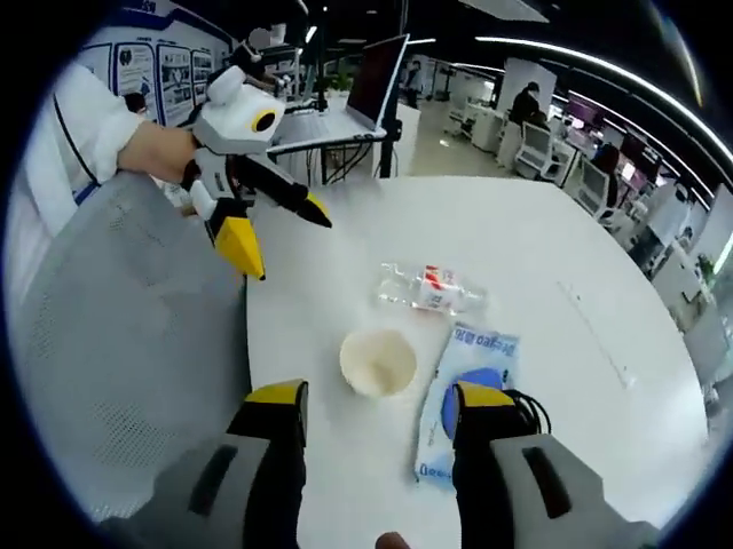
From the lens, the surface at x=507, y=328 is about 0.326 meters away.
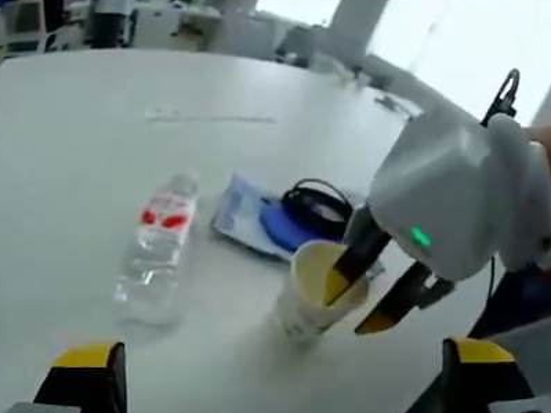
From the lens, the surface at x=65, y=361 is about 0.072 meters away.
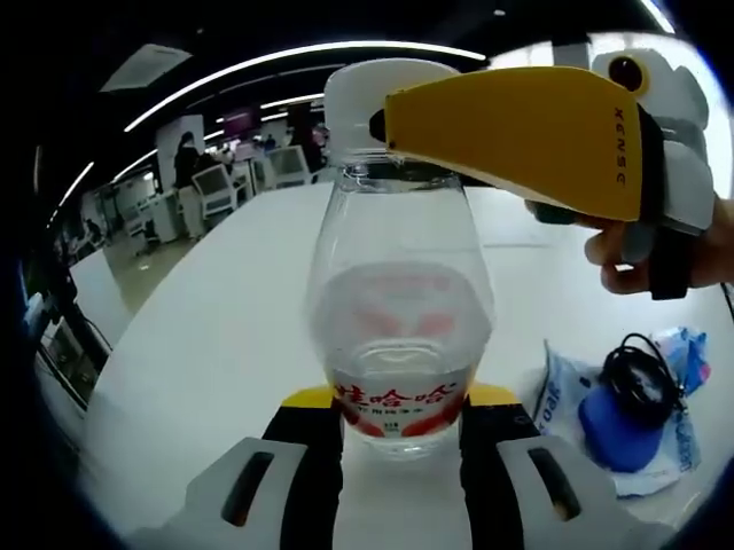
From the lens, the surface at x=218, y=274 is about 0.312 meters away.
